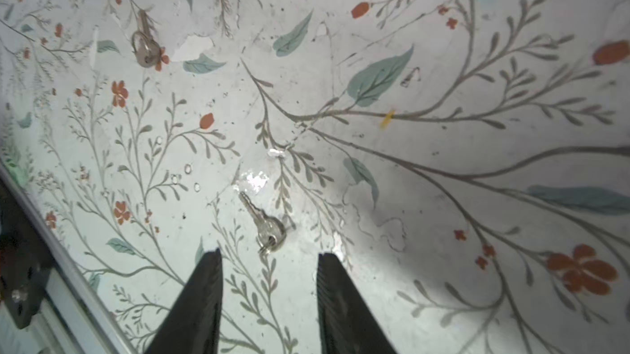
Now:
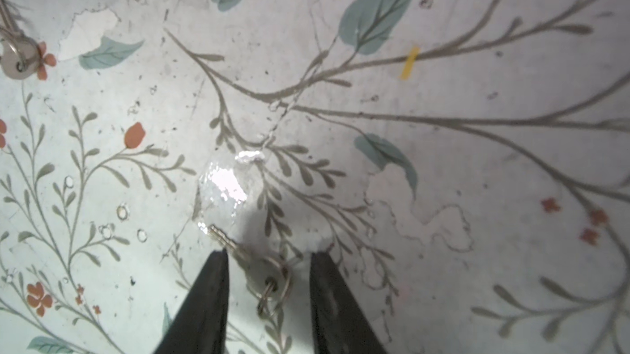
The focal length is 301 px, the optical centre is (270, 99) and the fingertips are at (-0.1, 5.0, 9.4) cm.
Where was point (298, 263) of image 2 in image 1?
[292, 231]
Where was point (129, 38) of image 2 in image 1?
[218, 58]
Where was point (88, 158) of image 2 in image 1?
[175, 128]
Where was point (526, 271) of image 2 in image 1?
[437, 276]
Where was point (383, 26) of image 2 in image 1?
[375, 91]
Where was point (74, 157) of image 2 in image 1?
[166, 125]
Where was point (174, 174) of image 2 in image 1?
[226, 152]
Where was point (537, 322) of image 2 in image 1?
[438, 312]
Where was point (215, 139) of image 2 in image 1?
[256, 136]
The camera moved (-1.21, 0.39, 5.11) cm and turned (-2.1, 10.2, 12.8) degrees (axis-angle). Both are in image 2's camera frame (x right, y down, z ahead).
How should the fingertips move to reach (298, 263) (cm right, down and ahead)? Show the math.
Match in image 1: (292, 231)
Lens distortion: small
Corrected for the turn = (292, 231) rotated by (2.1, -10.2, -12.8) degrees = (266, 215)
Shift in y = 215 - 263 = -48 px
Pixels from centre = 215 - 99 = 116 px
Depth = (focal length * move down - pixels from centre * move ahead) / shift = (301 * 0.39 - 116 * 5.11) / (-48) = (117.39 - 592.76) / (-48) = -475.37 / (-48) = 9.9 cm
Right of the camera ≈ 0.9 cm
Down from the camera ≈ 5.1 cm
Offset = (right, down, depth) - fingertips = (0.9, 5.1, 9.9) - (-0.1, 5.0, 9.4) = (1.0, 0.1, 0.5) cm
If I closed now, would that point be between the fingertips? yes
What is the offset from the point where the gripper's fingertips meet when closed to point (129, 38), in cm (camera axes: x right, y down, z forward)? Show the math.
Match in image 1: (218, 58)
Lens distortion: small
Corrected for the turn = (218, 58) rotated by (2.1, -10.2, -12.8) degrees = (151, 64)
Shift in y = 64 - 38 = 26 px
Pixels from centre = 64 - 99 = -35 px
Depth = (focal length * move down - pixels from centre * move ahead) / shift = (301 * 0.39 - (-35) * 5.11) / 26 = (117.39 - (-178.85)) / 26 = 296.24 / 26 = 11.4 cm
Right of the camera = (x - centre x) * depth / focal length = (129 - 270) * 11.4 / 301 = -5.3 cm
Down from the camera = (y - centre y) * depth / focal length = (38 - 99) * 11.4 / 301 = -2.3 cm
Offset = (right, down, depth) - fingertips = (-5.3, -2.3, 11.4) - (-0.1, 5.0, 9.4) = (-5.2, -7.3, 2.0) cm
If I closed now, would that point be between the fingertips? no
